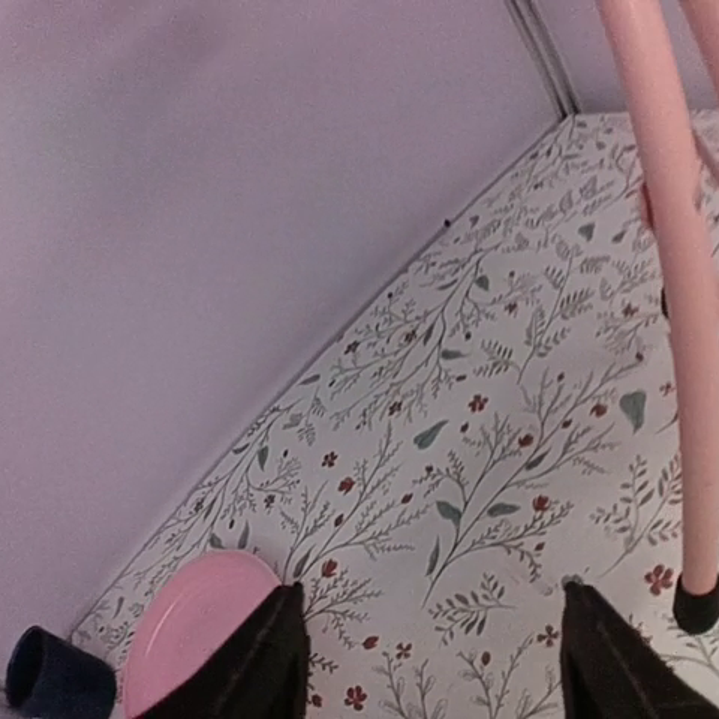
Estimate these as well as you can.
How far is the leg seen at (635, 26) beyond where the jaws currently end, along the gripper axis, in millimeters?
around 46 millimeters
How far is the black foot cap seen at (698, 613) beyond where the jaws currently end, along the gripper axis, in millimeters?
around 34 millimeters
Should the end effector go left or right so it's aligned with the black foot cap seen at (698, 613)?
right
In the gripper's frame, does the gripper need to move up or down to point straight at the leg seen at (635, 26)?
up
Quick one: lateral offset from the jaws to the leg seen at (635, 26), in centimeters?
4.2 centimeters to the right
